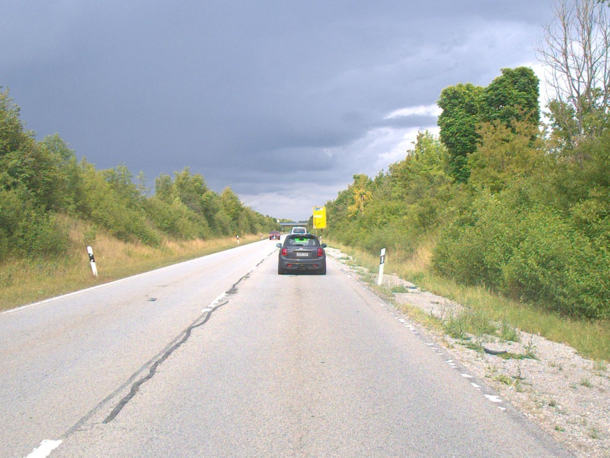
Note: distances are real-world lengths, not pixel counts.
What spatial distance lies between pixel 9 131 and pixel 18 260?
610 centimetres

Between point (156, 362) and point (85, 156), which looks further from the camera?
point (85, 156)

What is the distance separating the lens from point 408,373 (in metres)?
7.08

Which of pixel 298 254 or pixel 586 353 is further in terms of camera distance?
pixel 298 254

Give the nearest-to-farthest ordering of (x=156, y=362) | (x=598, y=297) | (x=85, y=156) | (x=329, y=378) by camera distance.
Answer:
1. (x=329, y=378)
2. (x=156, y=362)
3. (x=598, y=297)
4. (x=85, y=156)

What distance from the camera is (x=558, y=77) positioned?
18.1m

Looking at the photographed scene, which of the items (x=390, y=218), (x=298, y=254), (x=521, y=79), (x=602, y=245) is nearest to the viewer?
(x=602, y=245)

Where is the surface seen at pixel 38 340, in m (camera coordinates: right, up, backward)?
(-3.73, -1.49, -9.16)

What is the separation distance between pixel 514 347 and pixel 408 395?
3510 mm

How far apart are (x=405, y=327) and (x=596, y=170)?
9155 mm

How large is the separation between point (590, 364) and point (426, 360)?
7.33 feet

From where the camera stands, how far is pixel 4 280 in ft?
63.7

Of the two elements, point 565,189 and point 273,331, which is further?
point 565,189

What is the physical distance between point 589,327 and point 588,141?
7.14m

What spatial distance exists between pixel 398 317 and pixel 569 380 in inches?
186

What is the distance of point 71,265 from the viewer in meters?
26.2

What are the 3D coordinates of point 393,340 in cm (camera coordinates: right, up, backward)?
(127, -151, -929)

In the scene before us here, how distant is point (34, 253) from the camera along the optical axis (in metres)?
23.9

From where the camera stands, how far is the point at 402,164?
53.7m

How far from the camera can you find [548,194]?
18.2m

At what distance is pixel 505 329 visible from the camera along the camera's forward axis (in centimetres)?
1049

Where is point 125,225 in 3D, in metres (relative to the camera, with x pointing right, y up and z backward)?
(-10.83, 0.19, -39.45)

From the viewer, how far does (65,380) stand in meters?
6.47
